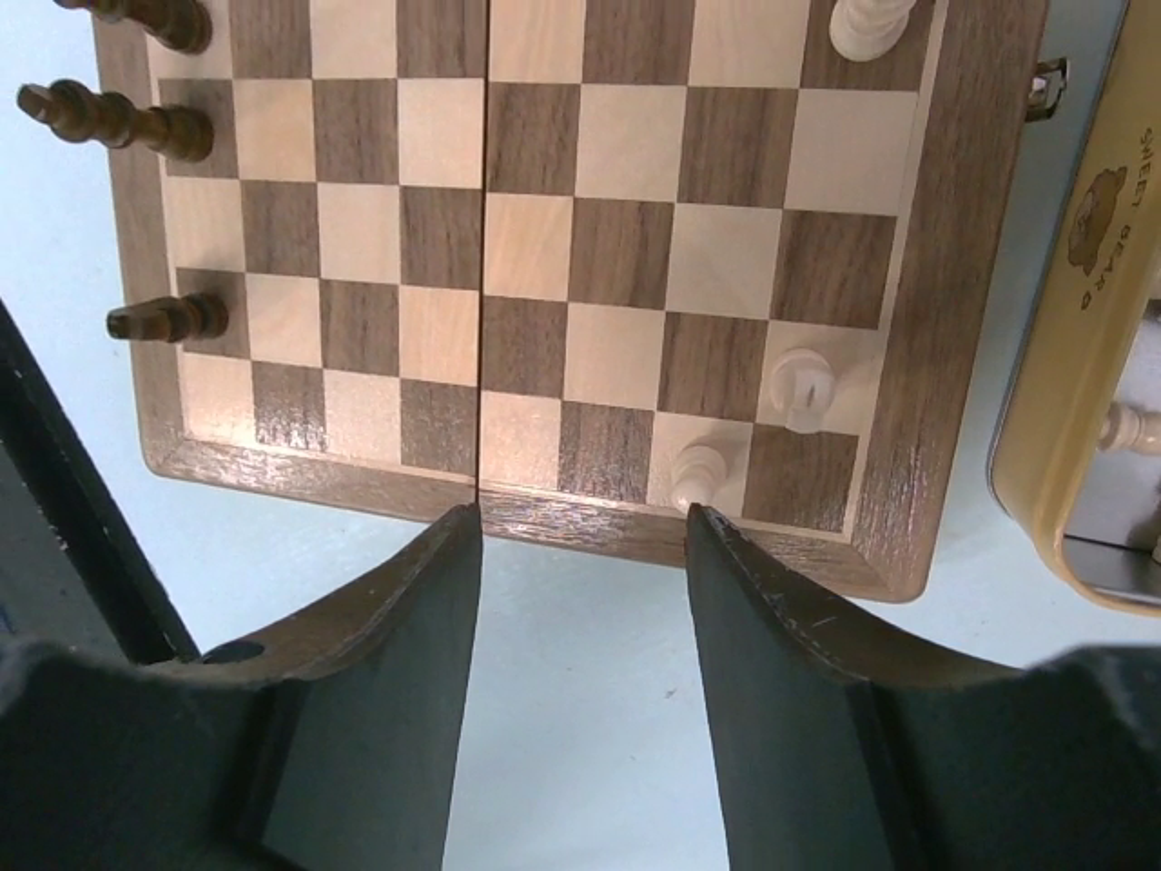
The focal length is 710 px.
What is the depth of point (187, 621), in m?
0.33
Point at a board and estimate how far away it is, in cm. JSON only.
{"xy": [517, 240], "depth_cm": 21.4}
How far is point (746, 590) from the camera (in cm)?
9.5
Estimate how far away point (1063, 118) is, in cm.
19.2
